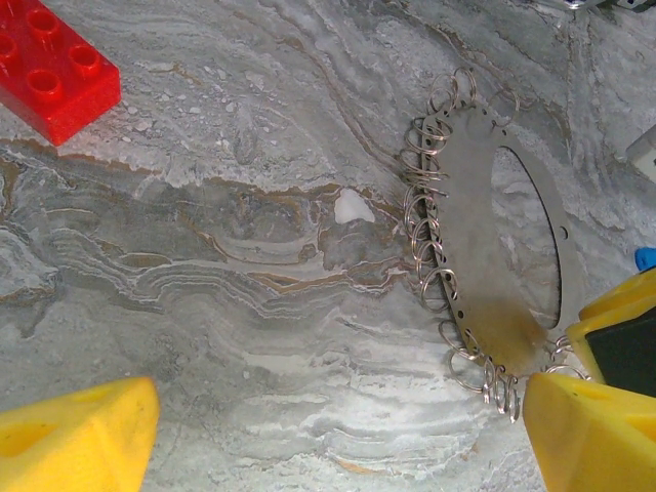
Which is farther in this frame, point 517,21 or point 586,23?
point 586,23

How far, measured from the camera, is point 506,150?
10.07 inches

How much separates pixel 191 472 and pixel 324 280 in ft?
0.286

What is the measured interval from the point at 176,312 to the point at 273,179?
0.070 m

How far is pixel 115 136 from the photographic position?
0.155m

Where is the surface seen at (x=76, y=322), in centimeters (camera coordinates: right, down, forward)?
(-8.6, 2.5, 13.4)

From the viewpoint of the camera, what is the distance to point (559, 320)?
0.236 meters

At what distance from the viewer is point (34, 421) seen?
2.81 inches

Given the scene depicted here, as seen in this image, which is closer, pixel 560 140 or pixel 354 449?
pixel 354 449

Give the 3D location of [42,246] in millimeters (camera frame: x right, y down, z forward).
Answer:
(-99, 0, 136)

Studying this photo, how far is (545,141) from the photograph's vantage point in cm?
27.6

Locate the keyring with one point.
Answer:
(466, 247)

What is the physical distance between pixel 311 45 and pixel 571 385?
195 millimetres

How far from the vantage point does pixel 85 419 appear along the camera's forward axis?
70 mm

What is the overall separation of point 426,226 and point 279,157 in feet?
0.276

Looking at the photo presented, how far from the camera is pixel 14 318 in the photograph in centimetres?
12.7

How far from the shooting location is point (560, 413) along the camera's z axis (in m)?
0.080

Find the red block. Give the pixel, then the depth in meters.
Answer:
(52, 67), 0.133 meters

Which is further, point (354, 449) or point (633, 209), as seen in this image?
point (633, 209)
